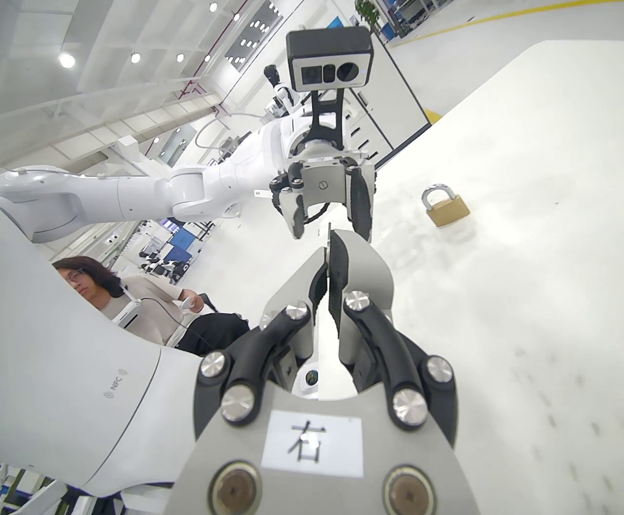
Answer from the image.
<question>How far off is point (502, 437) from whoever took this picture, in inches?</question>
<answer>About 6.1 inches.</answer>
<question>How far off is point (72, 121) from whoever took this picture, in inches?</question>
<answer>About 136.0 inches.</answer>
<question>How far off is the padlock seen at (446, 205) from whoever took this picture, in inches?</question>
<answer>About 11.7 inches.</answer>
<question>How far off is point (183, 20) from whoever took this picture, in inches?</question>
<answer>About 156.8 inches.</answer>
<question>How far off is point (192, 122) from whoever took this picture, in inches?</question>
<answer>About 216.4 inches.</answer>
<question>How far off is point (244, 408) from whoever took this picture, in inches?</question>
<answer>About 2.1 inches.</answer>
